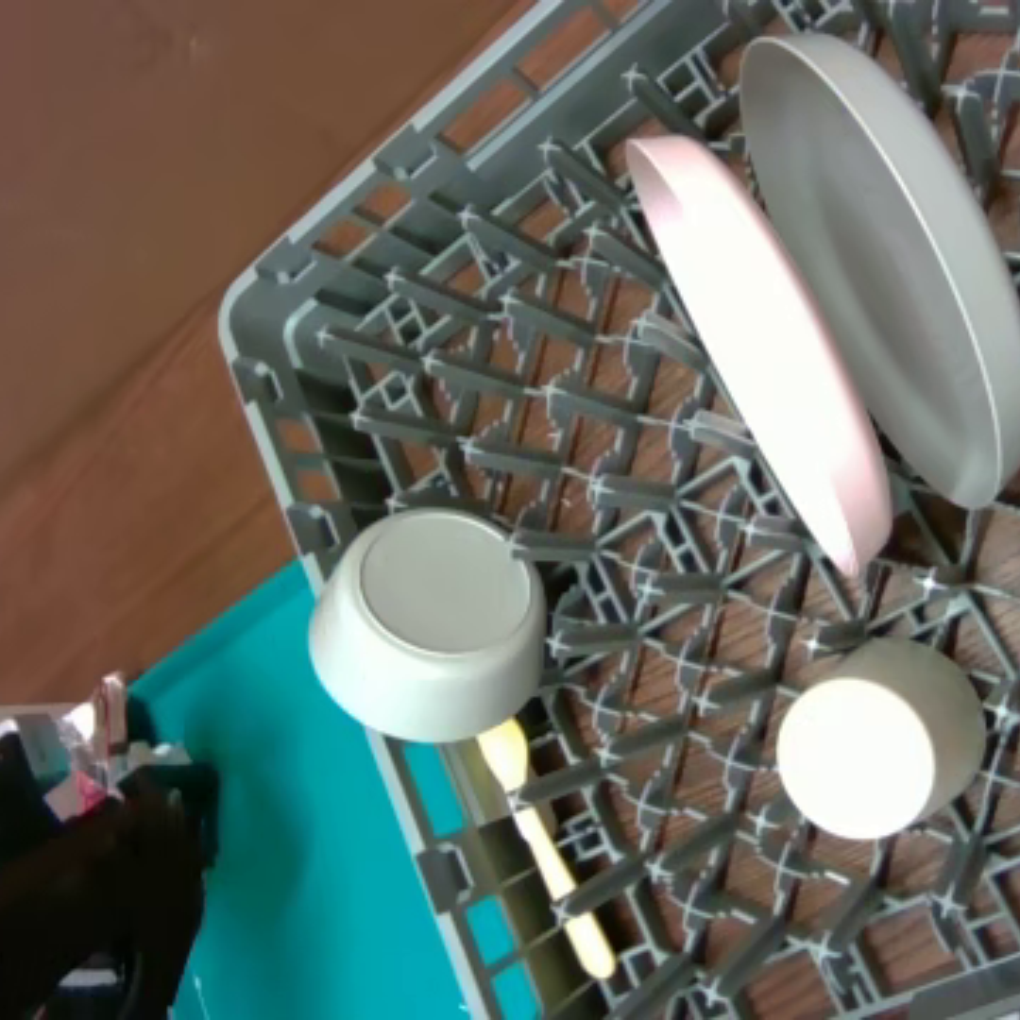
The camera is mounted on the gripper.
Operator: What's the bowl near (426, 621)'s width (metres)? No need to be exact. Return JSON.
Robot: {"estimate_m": 0.11}
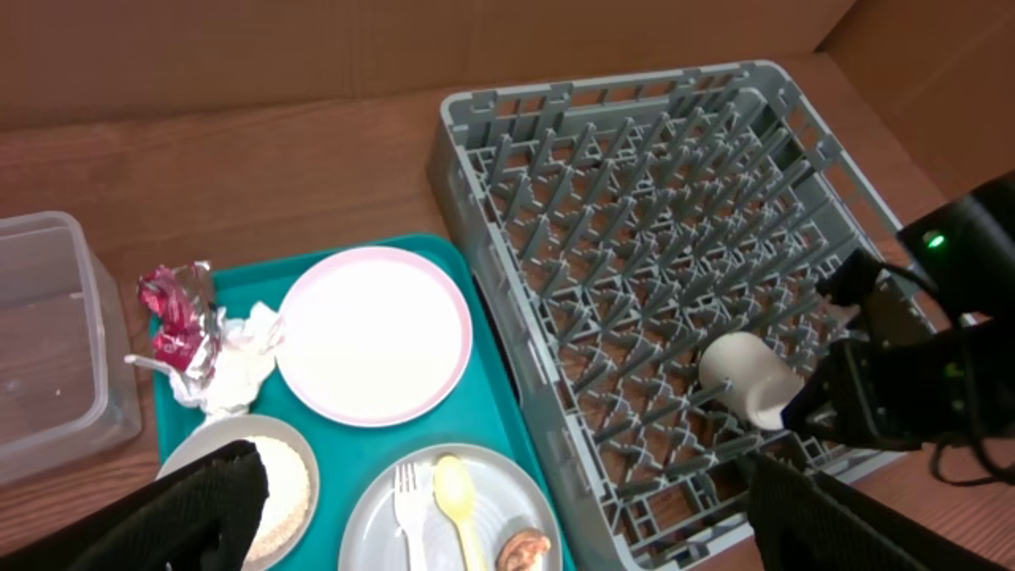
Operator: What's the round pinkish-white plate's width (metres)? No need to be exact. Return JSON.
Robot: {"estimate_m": 0.18}
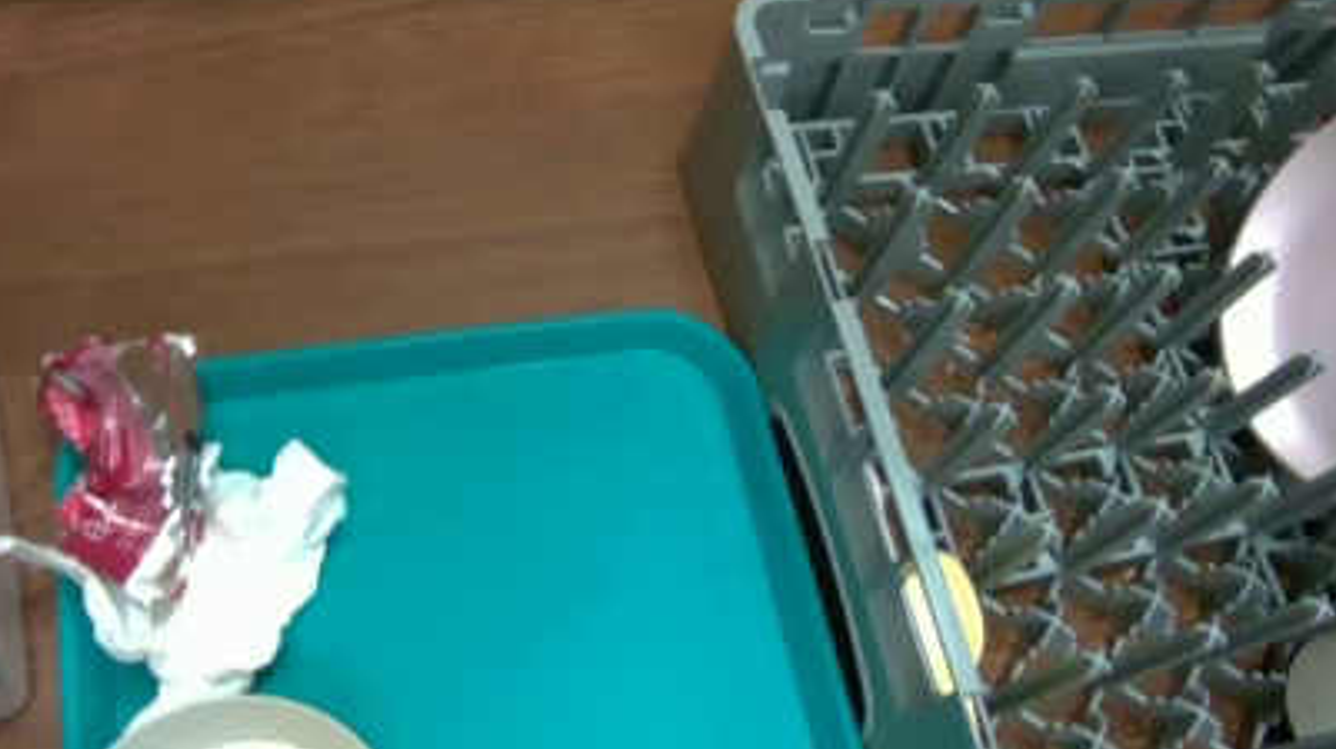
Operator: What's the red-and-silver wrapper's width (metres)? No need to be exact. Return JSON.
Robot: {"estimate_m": 0.04}
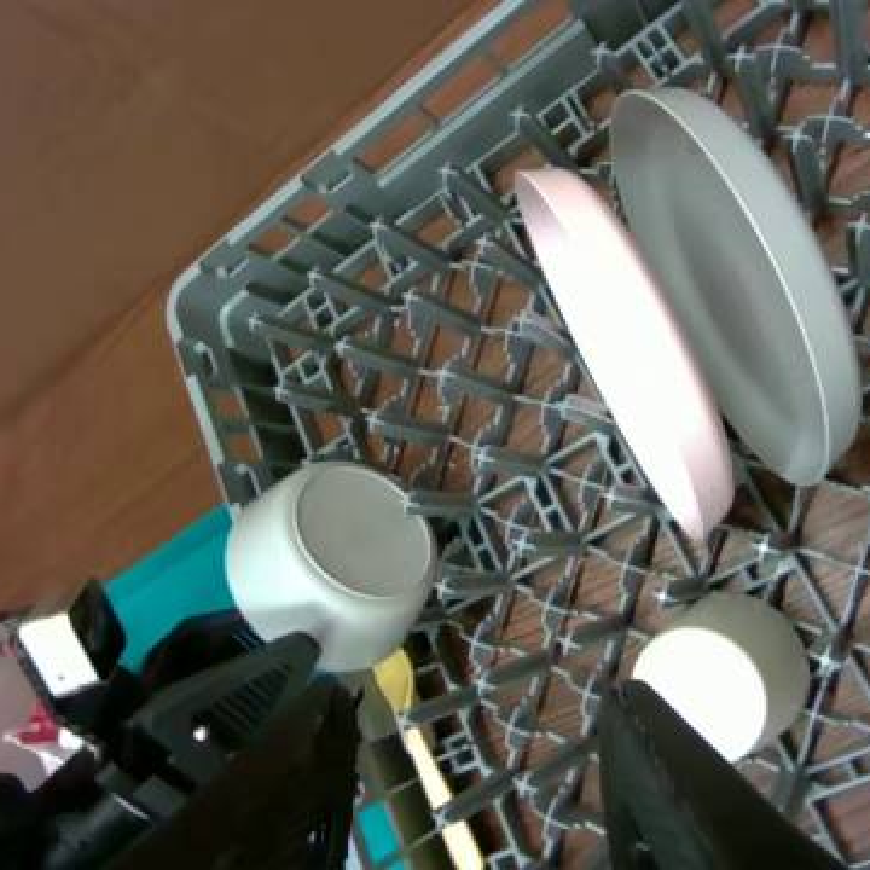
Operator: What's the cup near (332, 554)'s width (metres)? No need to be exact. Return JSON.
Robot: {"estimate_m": 0.11}
